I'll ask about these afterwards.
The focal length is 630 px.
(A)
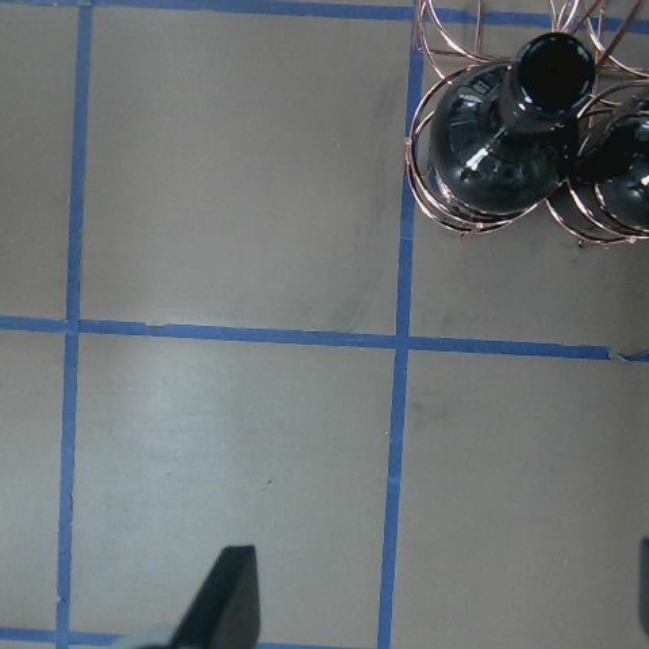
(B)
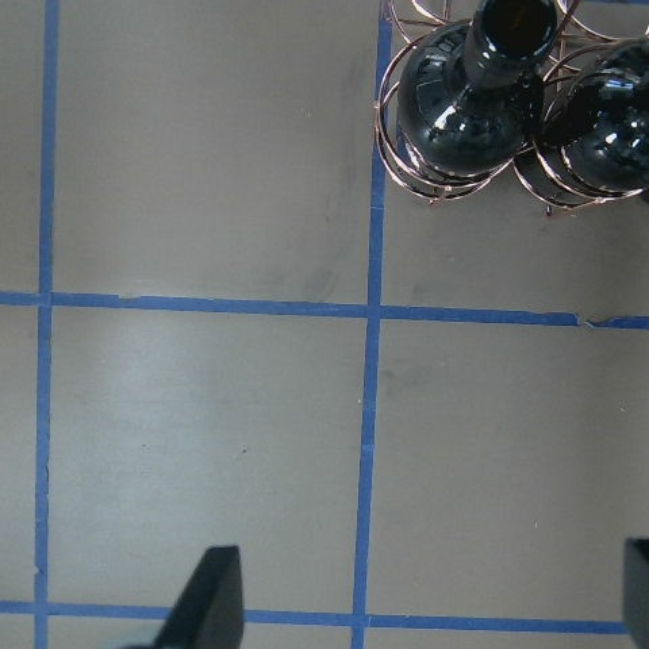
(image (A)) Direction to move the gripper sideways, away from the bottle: left.
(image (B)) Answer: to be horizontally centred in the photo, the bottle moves left.
